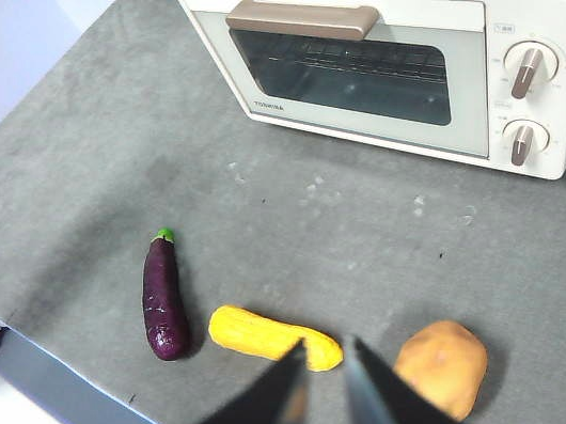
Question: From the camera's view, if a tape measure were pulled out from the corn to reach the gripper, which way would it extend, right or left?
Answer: right

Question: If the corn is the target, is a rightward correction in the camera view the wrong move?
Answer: yes

